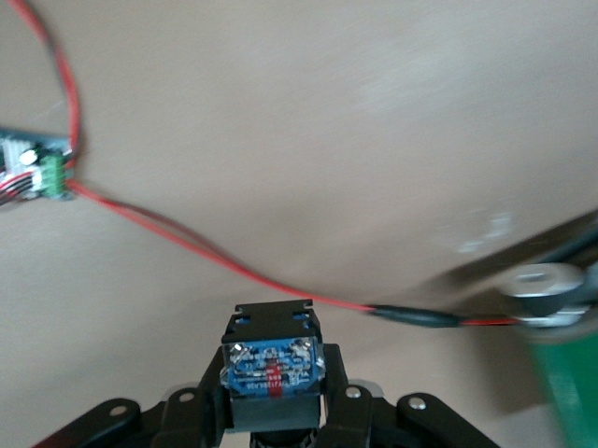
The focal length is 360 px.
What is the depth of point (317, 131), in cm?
20.6
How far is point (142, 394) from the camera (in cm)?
24.0
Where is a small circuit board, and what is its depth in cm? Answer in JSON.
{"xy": [34, 159], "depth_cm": 19.3}
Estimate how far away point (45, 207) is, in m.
0.212
